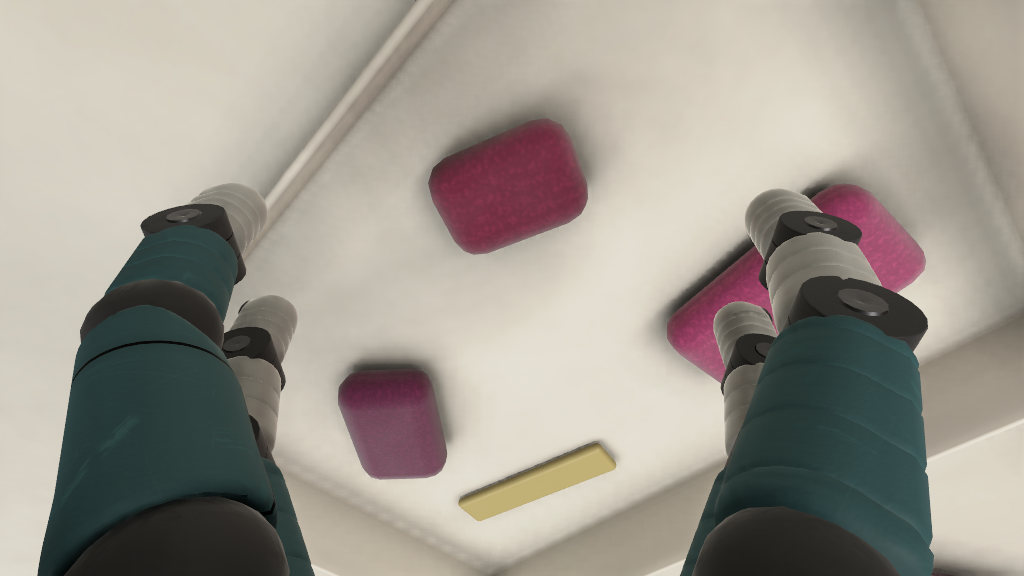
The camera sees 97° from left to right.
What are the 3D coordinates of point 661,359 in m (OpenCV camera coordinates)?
(0.095, 0.045, 0.290)

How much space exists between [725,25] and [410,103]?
0.139 m

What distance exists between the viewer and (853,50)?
19.5cm

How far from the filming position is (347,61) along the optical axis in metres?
0.203

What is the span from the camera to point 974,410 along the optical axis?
0.252 metres

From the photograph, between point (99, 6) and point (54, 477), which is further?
point (54, 477)

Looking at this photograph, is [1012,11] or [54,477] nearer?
[1012,11]

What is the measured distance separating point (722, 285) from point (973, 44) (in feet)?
0.426

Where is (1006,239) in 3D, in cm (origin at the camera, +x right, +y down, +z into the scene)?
(26.1, -2.6, 24.1)

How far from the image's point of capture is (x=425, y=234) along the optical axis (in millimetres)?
244

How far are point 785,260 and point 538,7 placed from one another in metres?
0.151

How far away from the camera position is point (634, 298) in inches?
10.42

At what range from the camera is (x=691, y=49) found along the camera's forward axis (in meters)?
0.196

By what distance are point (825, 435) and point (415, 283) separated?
230mm

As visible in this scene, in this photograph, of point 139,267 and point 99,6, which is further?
point 99,6

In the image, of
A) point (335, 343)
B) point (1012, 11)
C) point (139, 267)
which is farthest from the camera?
point (335, 343)

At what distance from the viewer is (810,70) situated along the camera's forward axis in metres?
0.199

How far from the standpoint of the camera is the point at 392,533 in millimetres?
383

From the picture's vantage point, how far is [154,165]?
0.230 metres

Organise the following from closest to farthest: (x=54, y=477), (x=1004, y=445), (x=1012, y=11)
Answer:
1. (x=1012, y=11)
2. (x=1004, y=445)
3. (x=54, y=477)

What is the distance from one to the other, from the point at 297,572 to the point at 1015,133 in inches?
11.36

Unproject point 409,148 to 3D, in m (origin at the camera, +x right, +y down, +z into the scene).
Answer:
(-0.049, -0.067, 0.220)

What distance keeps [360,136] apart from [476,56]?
0.217 ft
